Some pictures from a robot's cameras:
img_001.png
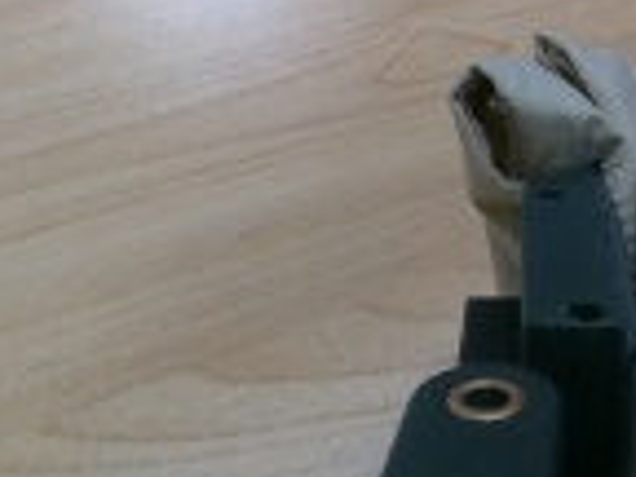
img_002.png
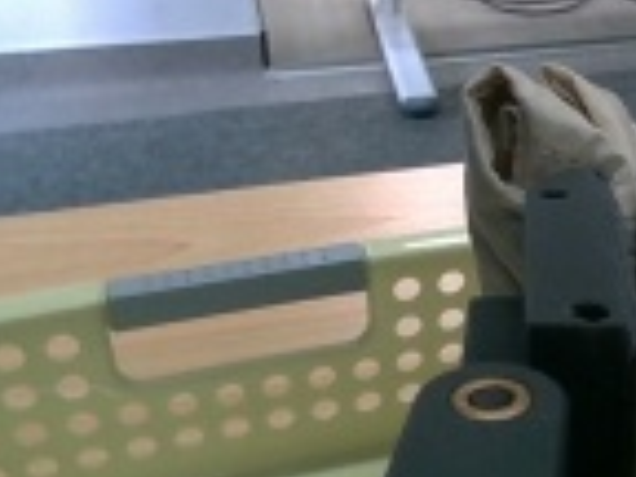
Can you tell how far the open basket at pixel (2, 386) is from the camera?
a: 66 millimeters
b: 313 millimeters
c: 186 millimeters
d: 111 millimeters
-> b
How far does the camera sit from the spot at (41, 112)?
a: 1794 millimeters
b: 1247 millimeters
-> a
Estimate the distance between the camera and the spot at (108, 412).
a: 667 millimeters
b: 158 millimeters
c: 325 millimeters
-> c
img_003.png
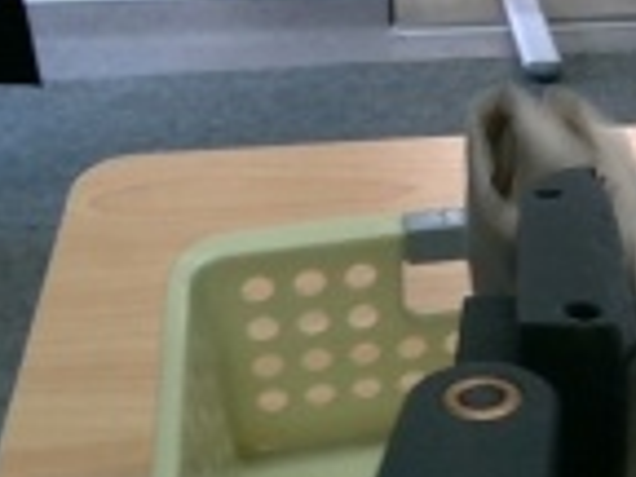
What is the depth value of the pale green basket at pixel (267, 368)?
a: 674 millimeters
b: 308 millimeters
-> b
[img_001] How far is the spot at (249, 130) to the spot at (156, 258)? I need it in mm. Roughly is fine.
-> 34 millimeters
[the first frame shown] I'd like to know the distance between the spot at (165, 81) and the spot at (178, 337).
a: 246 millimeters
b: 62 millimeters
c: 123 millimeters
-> b
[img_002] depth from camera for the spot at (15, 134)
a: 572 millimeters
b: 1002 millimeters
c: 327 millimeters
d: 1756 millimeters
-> d
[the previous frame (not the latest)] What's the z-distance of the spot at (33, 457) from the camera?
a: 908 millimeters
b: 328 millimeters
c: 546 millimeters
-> b
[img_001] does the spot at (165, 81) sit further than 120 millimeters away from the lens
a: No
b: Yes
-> b
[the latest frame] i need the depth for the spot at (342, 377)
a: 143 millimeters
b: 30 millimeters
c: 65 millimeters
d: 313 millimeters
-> d
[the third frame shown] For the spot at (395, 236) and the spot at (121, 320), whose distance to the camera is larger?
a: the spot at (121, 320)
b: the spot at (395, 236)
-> a
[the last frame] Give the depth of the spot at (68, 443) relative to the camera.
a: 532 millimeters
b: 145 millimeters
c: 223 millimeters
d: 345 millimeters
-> d
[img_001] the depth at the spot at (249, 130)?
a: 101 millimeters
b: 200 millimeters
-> b
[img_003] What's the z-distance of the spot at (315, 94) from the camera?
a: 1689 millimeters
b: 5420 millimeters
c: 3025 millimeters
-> a
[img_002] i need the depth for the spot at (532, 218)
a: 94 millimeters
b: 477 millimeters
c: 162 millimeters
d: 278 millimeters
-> a
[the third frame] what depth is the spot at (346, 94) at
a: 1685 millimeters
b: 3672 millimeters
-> a
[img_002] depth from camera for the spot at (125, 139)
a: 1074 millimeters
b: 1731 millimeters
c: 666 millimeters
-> b
